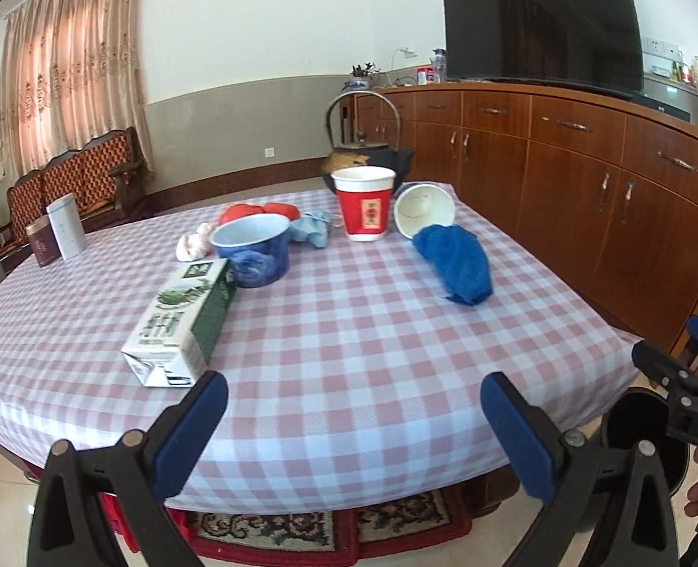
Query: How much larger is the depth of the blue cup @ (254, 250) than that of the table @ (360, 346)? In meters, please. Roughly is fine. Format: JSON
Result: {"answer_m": 0.05}
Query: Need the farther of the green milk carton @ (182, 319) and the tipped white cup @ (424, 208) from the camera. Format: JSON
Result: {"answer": "tipped white cup"}
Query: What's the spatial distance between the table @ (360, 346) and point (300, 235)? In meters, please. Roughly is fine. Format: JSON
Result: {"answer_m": 0.18}
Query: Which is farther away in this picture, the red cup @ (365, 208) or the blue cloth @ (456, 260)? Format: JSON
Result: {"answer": "red cup"}
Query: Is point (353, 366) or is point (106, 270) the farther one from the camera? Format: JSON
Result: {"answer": "point (106, 270)"}
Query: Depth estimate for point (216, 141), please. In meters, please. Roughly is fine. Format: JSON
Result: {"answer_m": 2.19}
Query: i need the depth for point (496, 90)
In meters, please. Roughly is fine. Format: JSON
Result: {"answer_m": 0.90}
